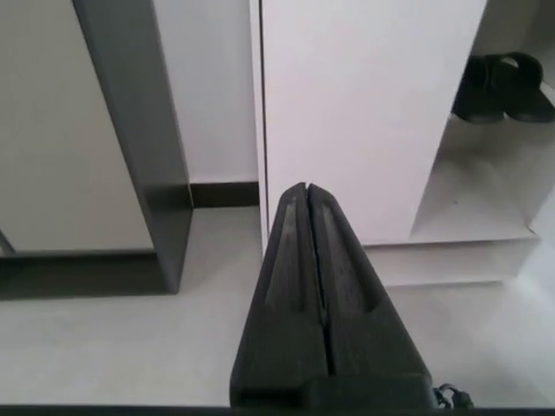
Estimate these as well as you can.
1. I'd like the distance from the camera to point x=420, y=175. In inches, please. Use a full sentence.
The estimated depth of point x=420, y=175 from the camera is 21.9 in.
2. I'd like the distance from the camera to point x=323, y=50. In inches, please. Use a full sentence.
The estimated depth of point x=323, y=50 from the camera is 17.0 in.
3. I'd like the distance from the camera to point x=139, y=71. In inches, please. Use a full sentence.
The estimated depth of point x=139, y=71 from the camera is 21.6 in.
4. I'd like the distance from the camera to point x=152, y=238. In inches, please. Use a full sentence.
The estimated depth of point x=152, y=238 from the camera is 23.9 in.
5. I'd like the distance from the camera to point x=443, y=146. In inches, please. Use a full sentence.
The estimated depth of point x=443, y=146 from the camera is 32.5 in.
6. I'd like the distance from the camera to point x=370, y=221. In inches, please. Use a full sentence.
The estimated depth of point x=370, y=221 from the camera is 24.1 in.
